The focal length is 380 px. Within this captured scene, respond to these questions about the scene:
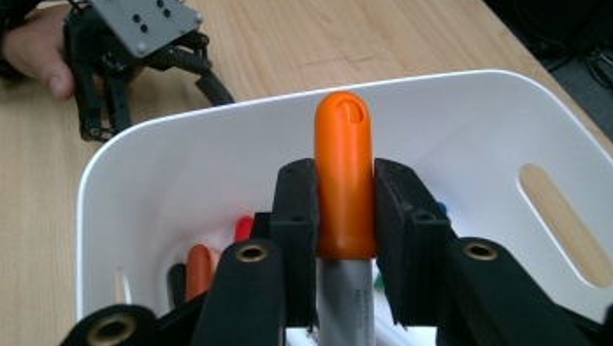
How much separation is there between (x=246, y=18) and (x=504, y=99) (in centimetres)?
31.3

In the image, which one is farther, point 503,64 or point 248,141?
point 503,64

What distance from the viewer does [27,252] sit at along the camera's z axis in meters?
0.277

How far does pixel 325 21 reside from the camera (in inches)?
18.03

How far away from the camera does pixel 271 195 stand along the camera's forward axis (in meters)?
0.270

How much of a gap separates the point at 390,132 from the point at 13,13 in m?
0.293

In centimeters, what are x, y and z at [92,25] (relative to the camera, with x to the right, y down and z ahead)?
(-14.5, -10.0, 25.7)

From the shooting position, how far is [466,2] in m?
0.524

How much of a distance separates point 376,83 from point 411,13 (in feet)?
1.134

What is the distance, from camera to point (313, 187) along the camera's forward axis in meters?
0.090

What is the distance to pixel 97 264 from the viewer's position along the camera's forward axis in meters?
0.153

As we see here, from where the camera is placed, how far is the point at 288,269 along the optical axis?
7.4 cm

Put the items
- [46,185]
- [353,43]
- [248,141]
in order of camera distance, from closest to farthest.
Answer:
1. [248,141]
2. [46,185]
3. [353,43]

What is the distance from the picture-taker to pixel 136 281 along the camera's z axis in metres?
0.206

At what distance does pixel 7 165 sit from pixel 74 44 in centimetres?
12.6

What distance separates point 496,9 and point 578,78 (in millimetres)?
437

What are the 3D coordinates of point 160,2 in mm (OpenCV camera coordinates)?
(-95, -111, 246)

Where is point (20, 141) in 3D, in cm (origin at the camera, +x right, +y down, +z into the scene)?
(-24.0, -2.7, 32.1)

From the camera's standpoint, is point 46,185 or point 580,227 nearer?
point 46,185

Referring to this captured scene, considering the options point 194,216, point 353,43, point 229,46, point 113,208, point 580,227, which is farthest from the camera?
point 353,43

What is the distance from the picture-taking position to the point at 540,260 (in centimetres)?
25.3

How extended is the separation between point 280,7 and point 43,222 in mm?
337

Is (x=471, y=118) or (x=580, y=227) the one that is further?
(x=580, y=227)
